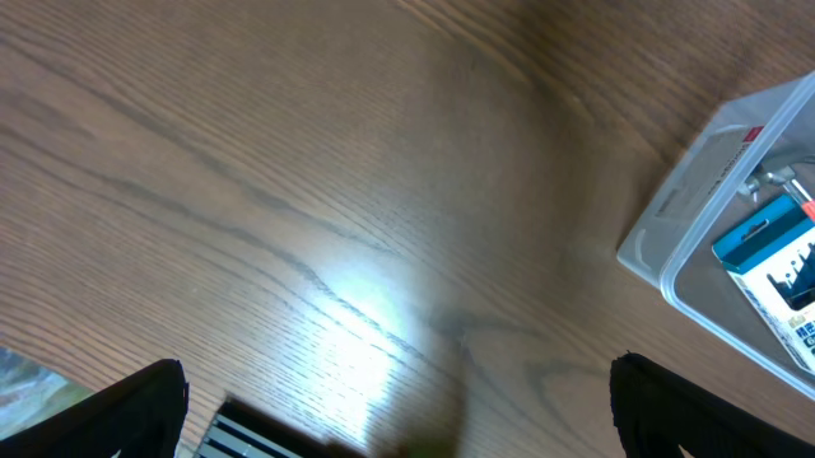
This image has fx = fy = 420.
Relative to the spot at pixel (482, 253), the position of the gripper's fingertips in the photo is lower.
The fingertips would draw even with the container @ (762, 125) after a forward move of 20 cm.
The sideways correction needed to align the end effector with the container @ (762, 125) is 23 cm to the right.
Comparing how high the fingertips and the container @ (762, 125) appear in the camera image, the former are lower.
